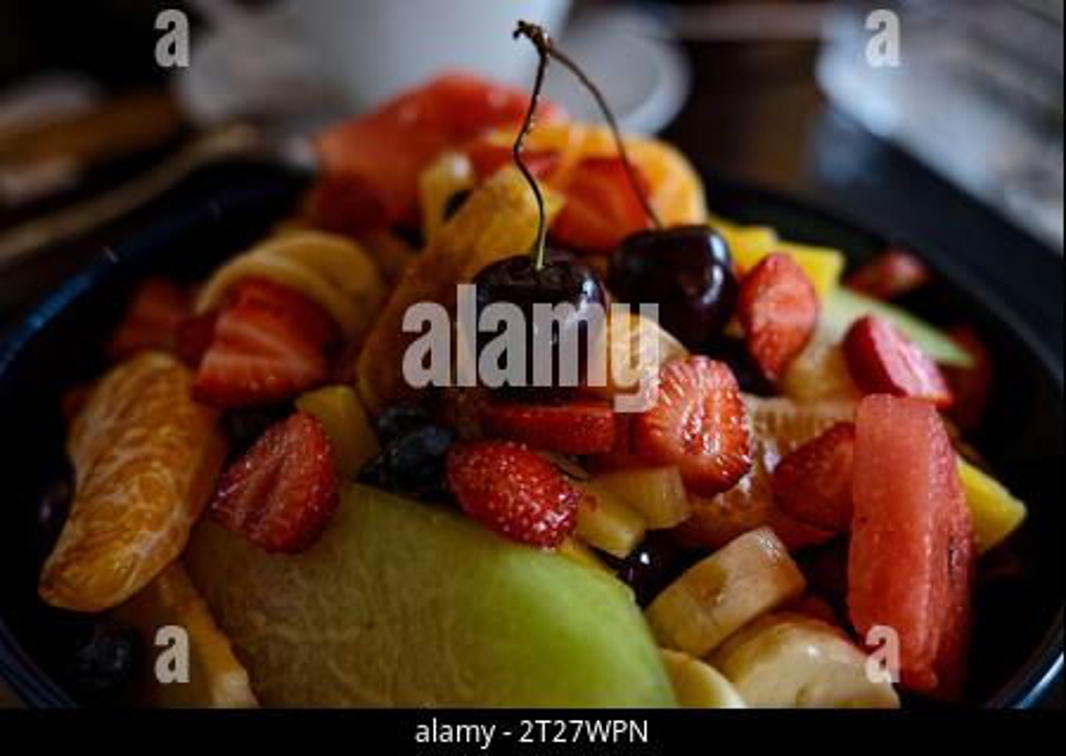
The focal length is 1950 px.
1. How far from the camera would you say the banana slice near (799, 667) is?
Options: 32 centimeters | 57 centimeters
32 centimeters
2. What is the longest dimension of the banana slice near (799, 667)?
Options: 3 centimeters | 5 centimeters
3 centimeters
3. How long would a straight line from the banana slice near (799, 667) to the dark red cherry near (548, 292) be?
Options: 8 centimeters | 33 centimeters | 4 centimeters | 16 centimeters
8 centimeters
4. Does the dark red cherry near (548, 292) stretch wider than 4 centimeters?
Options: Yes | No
No
